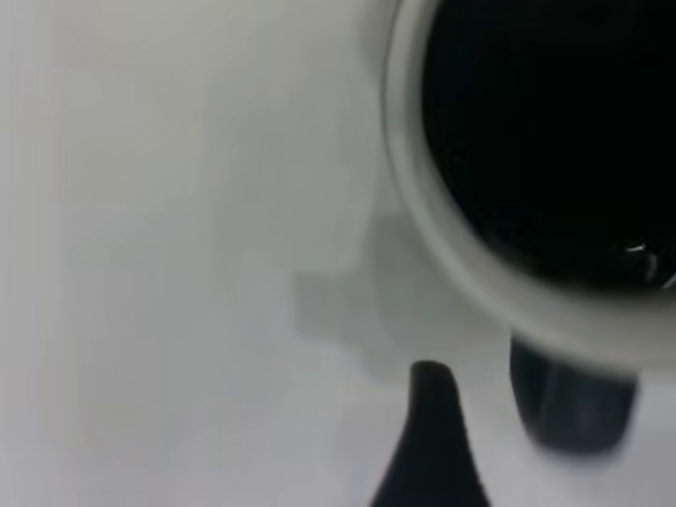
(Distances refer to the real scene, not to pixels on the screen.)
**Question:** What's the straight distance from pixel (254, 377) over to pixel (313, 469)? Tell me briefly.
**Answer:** I'd say 4.3 cm.

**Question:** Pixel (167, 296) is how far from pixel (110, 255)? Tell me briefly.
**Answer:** Roughly 2.6 cm in a straight line.

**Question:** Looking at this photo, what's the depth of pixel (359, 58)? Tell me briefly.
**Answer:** About 20.1 cm from the camera.

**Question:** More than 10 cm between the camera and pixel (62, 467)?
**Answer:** yep

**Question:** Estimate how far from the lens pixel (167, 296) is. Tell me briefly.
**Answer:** Its depth is about 23.9 cm.

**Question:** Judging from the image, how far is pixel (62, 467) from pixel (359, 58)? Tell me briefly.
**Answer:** It comes to 20.7 cm.

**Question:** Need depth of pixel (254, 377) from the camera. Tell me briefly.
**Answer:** The camera is 24.3 cm from pixel (254, 377).

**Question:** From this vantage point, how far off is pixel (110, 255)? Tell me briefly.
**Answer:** The depth is 23.9 cm.

